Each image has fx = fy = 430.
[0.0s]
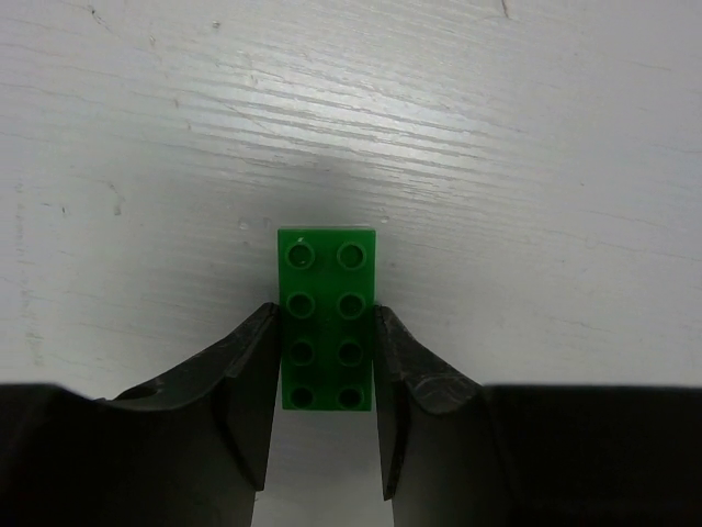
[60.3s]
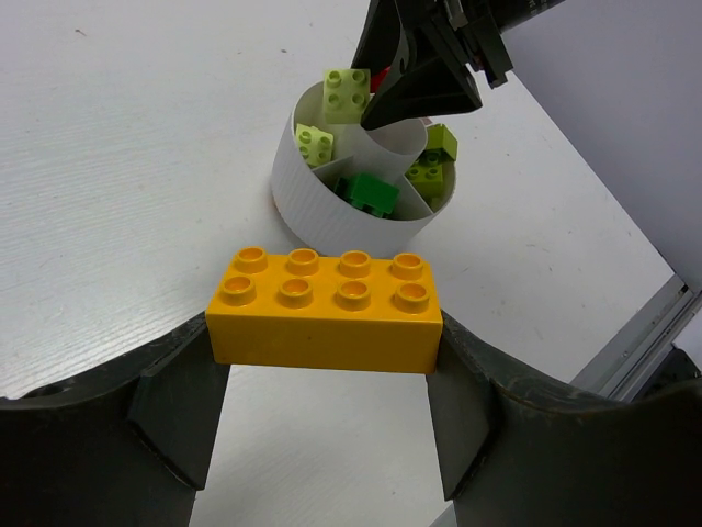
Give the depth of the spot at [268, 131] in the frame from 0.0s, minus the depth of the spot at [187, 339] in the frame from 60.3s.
2.9 centimeters.
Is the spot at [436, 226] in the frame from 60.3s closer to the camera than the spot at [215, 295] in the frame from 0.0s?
No.
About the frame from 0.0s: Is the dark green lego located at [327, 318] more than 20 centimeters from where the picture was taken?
No.
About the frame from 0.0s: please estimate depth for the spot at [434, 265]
Approx. 14.9 centimeters.
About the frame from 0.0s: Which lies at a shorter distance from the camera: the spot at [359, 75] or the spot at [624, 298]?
The spot at [359, 75].
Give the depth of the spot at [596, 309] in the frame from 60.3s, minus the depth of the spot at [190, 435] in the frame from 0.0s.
45.4 centimeters.
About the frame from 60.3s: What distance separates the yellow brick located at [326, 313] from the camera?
Approx. 11.5 centimeters.
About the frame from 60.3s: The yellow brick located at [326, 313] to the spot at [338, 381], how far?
Approx. 25.0 centimeters.
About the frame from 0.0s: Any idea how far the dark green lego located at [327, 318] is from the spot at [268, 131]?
Approx. 6.3 centimeters.
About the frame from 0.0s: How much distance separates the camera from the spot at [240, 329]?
Approx. 11.6 centimeters.
